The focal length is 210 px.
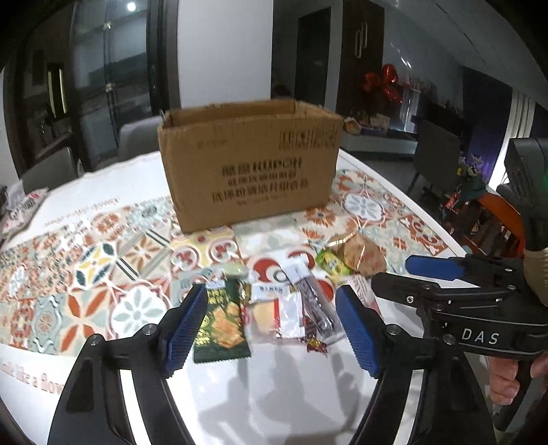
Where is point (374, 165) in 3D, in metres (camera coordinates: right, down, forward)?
(1.294, -0.846, 2.325)

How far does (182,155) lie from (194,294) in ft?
0.543

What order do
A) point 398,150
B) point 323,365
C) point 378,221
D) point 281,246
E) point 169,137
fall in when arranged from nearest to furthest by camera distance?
point 323,365, point 169,137, point 281,246, point 378,221, point 398,150

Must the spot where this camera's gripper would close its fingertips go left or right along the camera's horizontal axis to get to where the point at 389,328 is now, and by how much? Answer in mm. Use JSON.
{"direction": "right", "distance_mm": 49}

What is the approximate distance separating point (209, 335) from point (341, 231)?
22.4 centimetres

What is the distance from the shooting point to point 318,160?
26.9cm

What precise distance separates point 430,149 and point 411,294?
4.931 ft

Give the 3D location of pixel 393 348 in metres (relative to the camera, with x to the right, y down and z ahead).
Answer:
(0.046, 0.043, 0.060)

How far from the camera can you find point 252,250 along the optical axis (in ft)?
0.873

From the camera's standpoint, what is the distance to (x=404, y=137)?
2303 millimetres

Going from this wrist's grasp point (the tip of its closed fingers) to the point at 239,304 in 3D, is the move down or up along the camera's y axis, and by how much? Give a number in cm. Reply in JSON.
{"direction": "down", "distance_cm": 3.6}

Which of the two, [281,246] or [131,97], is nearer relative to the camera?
[281,246]

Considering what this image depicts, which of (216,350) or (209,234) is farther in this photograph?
(209,234)

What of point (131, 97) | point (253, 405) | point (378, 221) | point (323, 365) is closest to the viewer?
point (253, 405)

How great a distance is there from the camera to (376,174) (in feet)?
1.459

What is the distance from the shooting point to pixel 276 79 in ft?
9.869

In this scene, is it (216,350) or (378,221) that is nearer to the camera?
(216,350)

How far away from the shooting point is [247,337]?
7.16 inches

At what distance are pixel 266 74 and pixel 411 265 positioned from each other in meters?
1.418

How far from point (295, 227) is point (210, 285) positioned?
0.147 meters

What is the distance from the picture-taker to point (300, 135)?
0.234 meters

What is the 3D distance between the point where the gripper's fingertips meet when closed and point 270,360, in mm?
88

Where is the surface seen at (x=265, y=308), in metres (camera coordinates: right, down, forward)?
(-0.006, 0.071, 0.189)

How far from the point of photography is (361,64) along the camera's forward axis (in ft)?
5.639

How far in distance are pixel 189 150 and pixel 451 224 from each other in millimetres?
654

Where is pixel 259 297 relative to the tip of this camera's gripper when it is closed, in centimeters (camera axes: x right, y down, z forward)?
(-1.1, 3.0, 7.3)

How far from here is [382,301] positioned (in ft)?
0.690
